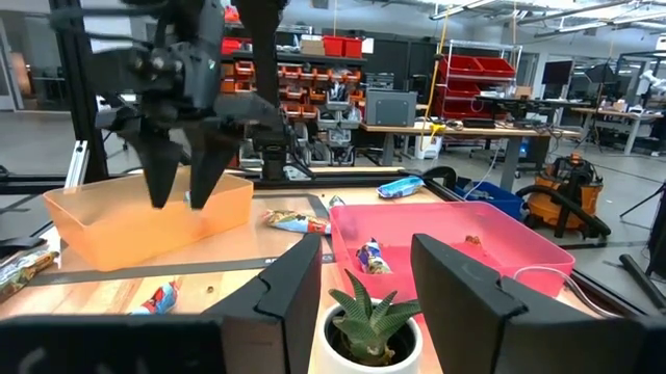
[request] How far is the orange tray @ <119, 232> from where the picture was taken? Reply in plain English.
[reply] Looks like 0.412 meters.
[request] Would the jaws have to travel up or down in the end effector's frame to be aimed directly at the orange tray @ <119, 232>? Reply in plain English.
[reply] Go down.
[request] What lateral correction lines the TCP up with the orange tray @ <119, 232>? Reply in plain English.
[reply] Close to 0.277 meters to the left.
